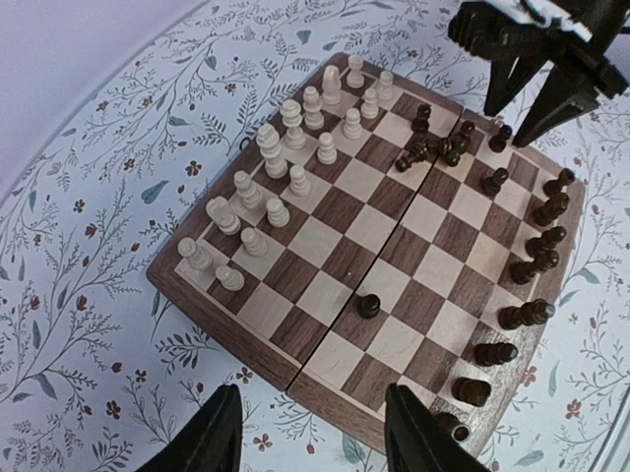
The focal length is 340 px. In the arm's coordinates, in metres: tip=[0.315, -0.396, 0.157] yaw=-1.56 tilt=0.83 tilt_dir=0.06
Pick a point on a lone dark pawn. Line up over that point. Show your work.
Lone dark pawn: pixel (368, 306)
Going straight down, the gripper lands at: (325, 379)
Offset right in the picture ≈ 0.028 m
Offset up in the picture ≈ 0.046 m
Picture right, in the arm's axes = (cos(yaw), sin(yaw)) = (cos(-1.56), sin(-1.56)) = (0.011, -1.000)
Picture up, in the arm's axes = (-sin(yaw), cos(yaw)) = (1.000, 0.011)
Move = offset right · picture right + offset up · picture up = 0.028 · (0.011, -1.000) + 0.046 · (1.000, 0.011) = (0.046, -0.027) m
Goal = tip + move = (0.315, -0.396) + (0.046, -0.027) = (0.361, -0.423) m
Distance to move = √(0.046² + (-0.027)²) = 0.053 m
Lined up before the move (within 0.02 m)? 0.053 ≥ 0.02, so no
